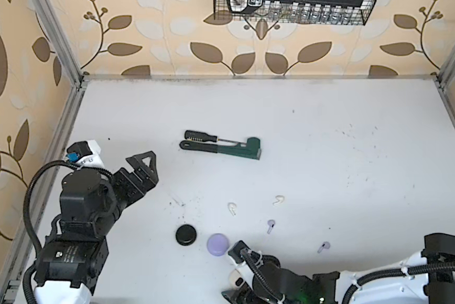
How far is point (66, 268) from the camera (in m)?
0.525
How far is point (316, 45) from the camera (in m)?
1.157
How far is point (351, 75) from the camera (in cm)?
124.4
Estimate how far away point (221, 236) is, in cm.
90.5
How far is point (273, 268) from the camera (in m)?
0.767
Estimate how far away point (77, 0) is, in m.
1.047
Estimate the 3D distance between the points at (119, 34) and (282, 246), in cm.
75.1
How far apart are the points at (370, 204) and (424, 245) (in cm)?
47.4
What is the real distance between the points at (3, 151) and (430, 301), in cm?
90.5
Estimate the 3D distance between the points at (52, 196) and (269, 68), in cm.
72.7
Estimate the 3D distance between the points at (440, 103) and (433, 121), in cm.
7.4
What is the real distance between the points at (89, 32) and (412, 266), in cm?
101.7
